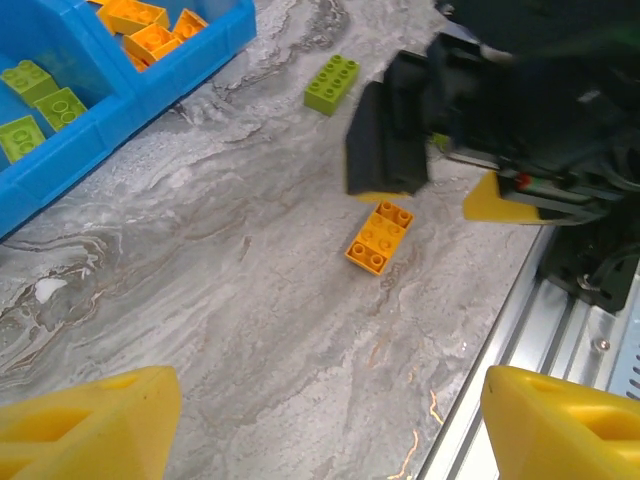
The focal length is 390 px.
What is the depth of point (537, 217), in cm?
22.3
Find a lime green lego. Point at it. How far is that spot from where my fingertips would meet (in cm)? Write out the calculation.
Where the fingertips would meet: pixel (330, 388), depth ~ 9.3 cm
Lime green lego: pixel (334, 80), depth ~ 38.7 cm
Ahead = object depth - fingertip depth = 38.7 - 9.3 = 29.4 cm
Right of the fingertips ~ 0.8 cm
Down from the fingertips ~ -19.3 cm
Straight-line distance = sqrt(ahead**2 + right**2 + down**2) = sqrt(29.4**2 + 0.8**2 + (-19.3)**2) = 35.2 cm
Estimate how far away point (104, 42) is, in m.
0.289
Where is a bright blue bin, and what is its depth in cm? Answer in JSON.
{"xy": [58, 34], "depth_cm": 28.7}
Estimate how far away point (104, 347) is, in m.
0.276
